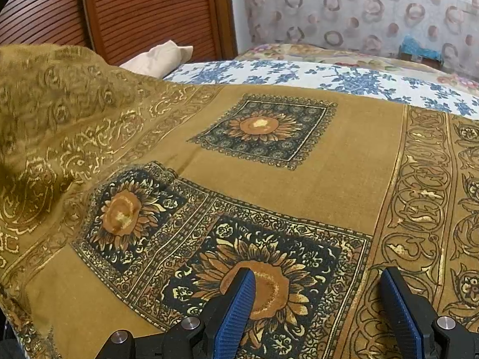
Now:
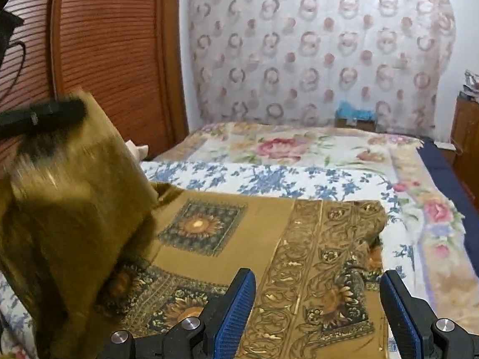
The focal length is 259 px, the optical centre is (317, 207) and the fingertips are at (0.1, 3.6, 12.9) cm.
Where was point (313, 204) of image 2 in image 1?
[434, 115]
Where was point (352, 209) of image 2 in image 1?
out of view
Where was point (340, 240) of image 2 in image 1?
out of view
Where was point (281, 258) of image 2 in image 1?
[409, 183]
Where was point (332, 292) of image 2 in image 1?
out of view
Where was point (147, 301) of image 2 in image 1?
[165, 247]
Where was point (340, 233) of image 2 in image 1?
out of view
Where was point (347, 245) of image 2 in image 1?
out of view
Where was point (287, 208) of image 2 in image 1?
[398, 114]
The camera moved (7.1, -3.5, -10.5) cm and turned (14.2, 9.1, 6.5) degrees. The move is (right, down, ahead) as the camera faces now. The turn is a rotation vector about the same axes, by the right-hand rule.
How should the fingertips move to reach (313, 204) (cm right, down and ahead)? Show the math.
Match in image 1: (434, 115)
Lens distortion: too large to triangulate
Depth: about 34.9 cm
Right of the camera = (x - centre x) * depth / focal length = (313 - 317) * 34.9 / 259 = -0.5 cm
Down from the camera = (y - centre y) * depth / focal length = (204 - 207) * 34.9 / 259 = -0.4 cm
Offset = (right, down, depth) - fingertips = (-0.5, -0.4, 34.9) - (0.1, 3.6, 12.9) = (-0.6, -4.0, 22.0) cm
If I closed now, would that point be between the fingertips? no
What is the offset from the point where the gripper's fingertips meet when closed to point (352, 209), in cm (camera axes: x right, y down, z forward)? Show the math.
Match in image 1: out of view, so can't triangulate
Depth: about 32.7 cm
Right of the camera = (x - centre x) * depth / focal length = (352 - 317) * 32.7 / 259 = 4.4 cm
Down from the camera = (y - centre y) * depth / focal length = (209 - 207) * 32.7 / 259 = 0.3 cm
Offset = (right, down, depth) - fingertips = (4.4, 0.3, 32.7) - (0.1, 3.6, 12.9) = (4.3, -3.3, 19.8) cm
If I closed now, would that point be between the fingertips? no
